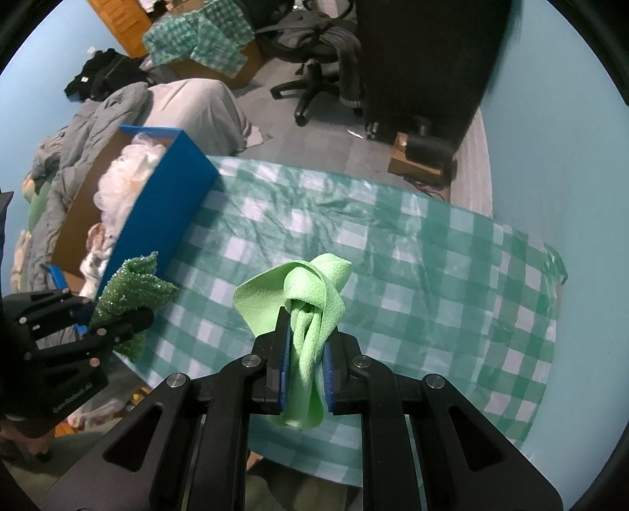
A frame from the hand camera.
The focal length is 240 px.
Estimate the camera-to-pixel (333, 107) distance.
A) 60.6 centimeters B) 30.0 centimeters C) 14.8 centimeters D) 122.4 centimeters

D

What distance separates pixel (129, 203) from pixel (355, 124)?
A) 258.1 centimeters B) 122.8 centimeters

B

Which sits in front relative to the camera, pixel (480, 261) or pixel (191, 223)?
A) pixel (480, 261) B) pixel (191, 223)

A

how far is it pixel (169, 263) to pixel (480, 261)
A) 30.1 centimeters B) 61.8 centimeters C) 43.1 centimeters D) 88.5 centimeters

C

